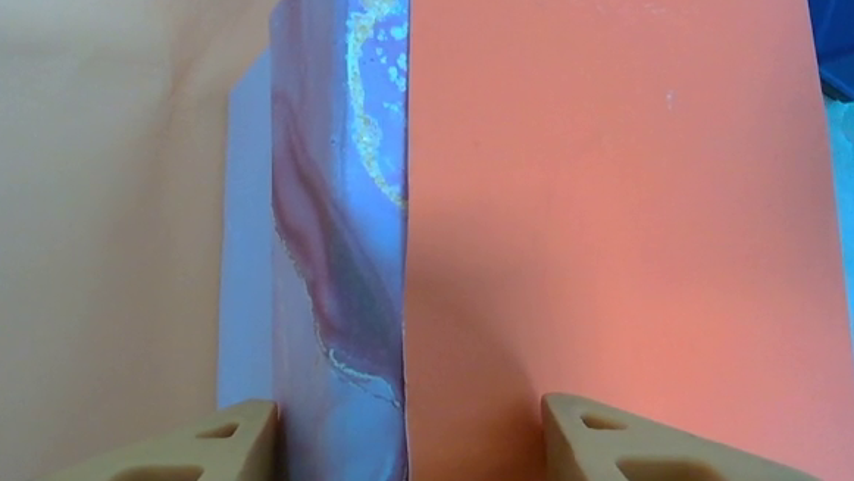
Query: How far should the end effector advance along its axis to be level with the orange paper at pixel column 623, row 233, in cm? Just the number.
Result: 2.2
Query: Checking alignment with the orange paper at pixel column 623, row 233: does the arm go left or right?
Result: right
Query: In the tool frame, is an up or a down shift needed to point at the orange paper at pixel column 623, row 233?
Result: up
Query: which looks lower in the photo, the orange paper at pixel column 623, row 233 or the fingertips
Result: the fingertips
